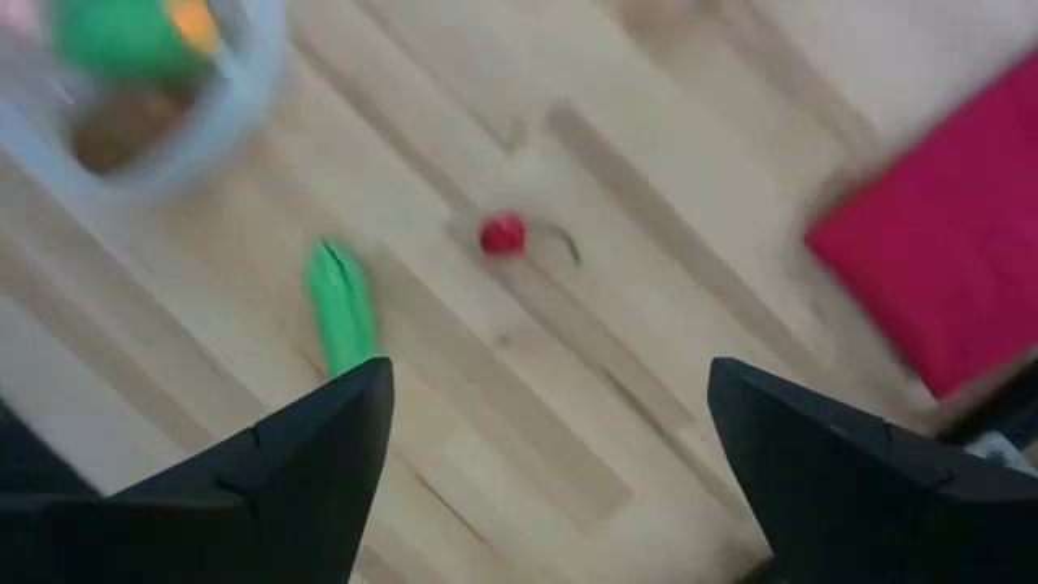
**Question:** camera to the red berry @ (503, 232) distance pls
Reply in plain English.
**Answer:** From the viewpoint of this photo, the red berry @ (503, 232) is 29.0 centimeters away.

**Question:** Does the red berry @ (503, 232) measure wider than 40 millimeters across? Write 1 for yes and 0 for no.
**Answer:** 0

